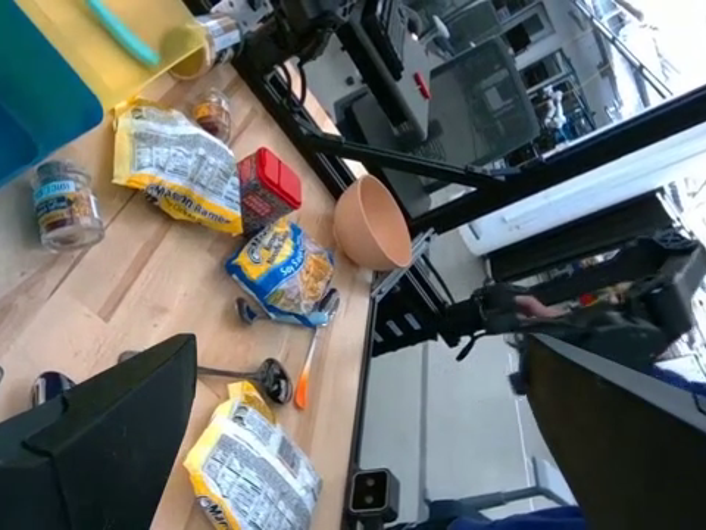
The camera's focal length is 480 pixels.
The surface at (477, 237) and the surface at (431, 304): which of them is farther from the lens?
The surface at (477, 237).
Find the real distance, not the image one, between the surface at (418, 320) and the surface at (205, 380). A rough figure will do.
23 inches.
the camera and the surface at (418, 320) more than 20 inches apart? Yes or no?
Yes.
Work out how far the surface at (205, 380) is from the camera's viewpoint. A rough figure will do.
16 inches.
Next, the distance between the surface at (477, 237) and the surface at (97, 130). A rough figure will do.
155 inches.
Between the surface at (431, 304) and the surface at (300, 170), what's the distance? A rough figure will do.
15 inches.
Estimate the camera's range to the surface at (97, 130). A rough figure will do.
16 inches.
